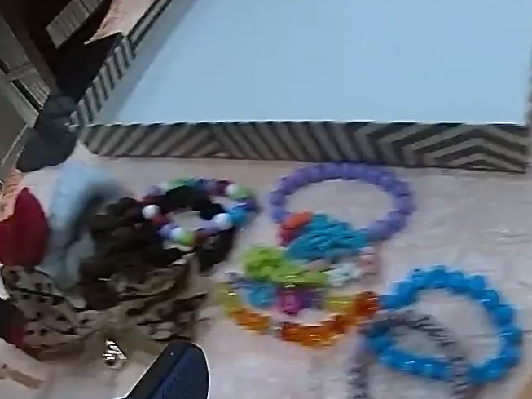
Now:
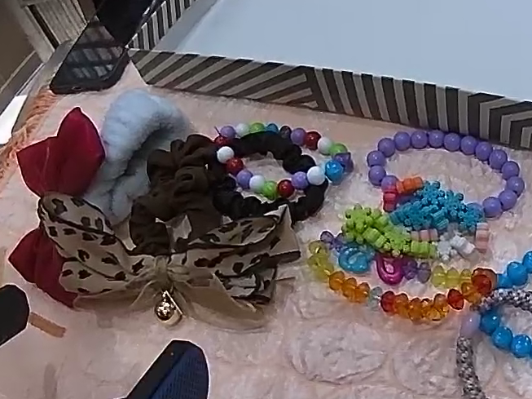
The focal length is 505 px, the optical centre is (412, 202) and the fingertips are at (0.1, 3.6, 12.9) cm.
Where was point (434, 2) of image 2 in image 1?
[335, 34]
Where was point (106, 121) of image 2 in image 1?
[54, 195]
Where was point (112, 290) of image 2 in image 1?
[67, 344]
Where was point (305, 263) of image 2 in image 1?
[219, 302]
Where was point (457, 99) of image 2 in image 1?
[334, 130]
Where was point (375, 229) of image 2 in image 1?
[270, 265]
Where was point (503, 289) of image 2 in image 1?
[389, 309]
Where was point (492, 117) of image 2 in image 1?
[372, 141]
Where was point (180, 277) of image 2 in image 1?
[117, 326]
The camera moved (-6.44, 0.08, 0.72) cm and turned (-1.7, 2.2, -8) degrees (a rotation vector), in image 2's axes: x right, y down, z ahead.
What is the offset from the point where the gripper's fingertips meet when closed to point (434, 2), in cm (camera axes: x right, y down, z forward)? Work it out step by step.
In image 1: (335, 34)
Lens distortion: significant, but it mostly cancels in the depth
Corrected for the turn = (335, 34) rotated by (1.7, -2.2, 8) degrees = (340, 6)
Shift in x = 340 - 434 = -94 px
Pixels from centre = 340 - 412 = -72 px
Depth = (focal length · move right - pixels from centre · move ahead) / shift = (505 · (-6.44) - (-72) · 0.72) / (-94) = (-3252.2 - (-51.84)) / (-94) = -3200.36 / (-94) = 34.0 cm
Right of the camera ≈ 1.6 cm
Down from the camera ≈ -14.3 cm
Offset = (right, down, depth) - fingertips = (1.6, -14.3, 34.0) - (0.1, 3.6, 12.9) = (1.5, -17.9, 21.1) cm
Is that point where the fingertips would close? no
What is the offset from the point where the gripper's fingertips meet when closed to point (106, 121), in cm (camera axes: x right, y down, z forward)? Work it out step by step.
In image 1: (54, 195)
Lens distortion: too large to triangulate
Depth by eye ≈ 24.7 cm
Right of the camera ≈ -17.5 cm
Down from the camera ≈ -4.7 cm
Offset = (right, down, depth) - fingertips = (-17.5, -4.7, 24.7) - (0.1, 3.6, 12.9) = (-17.6, -8.3, 11.8) cm
Is that point where the fingertips would close? no
